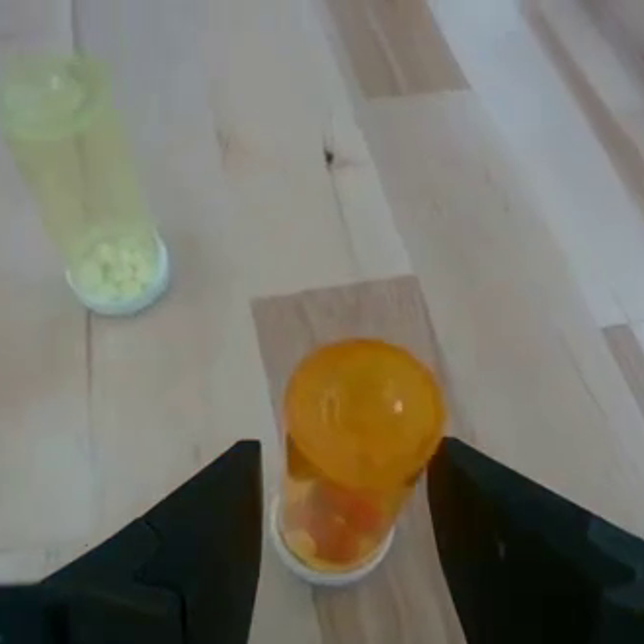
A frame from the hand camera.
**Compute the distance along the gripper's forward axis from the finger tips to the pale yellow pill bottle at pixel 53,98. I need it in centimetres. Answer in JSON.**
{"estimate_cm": 3.3}

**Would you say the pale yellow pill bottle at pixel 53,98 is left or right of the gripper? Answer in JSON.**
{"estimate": "left"}

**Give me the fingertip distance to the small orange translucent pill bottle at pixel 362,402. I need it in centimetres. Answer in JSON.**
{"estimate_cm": 2.6}

